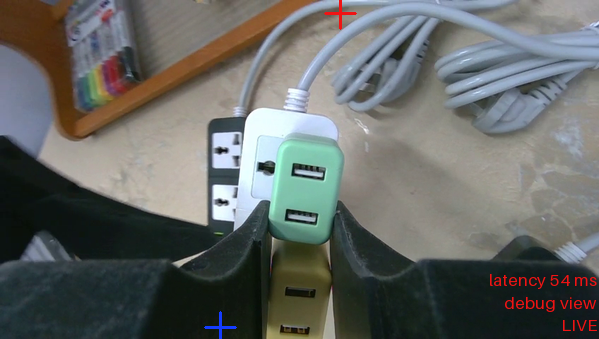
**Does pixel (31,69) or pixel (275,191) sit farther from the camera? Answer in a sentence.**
My answer is pixel (31,69).

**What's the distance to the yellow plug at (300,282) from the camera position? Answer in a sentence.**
Its depth is about 11.8 cm.

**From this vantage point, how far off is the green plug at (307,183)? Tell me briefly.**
Estimated at 11.5 cm.

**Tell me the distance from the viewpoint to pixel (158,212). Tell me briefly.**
Close to 37.2 cm.

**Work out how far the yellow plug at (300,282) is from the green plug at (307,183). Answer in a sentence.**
The distance is about 3.8 cm.

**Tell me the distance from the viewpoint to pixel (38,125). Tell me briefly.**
About 49.4 cm from the camera.

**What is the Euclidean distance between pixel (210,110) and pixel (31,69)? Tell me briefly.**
Estimated: 32.7 cm.

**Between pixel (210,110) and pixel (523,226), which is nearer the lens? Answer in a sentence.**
I'd say pixel (523,226).

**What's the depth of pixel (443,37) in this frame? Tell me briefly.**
Somewhere near 23.6 cm.

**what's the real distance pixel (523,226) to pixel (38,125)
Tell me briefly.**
Just about 66.4 cm.

